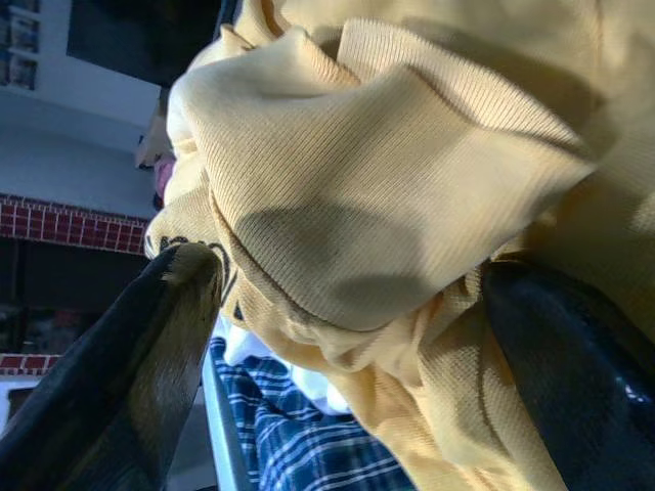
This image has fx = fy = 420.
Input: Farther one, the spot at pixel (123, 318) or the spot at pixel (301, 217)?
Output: spot at pixel (301, 217)
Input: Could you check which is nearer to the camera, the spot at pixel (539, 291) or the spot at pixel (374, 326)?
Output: spot at pixel (539, 291)
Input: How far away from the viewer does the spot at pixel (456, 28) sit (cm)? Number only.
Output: 11.1
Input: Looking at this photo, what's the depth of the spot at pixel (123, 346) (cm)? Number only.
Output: 6.2
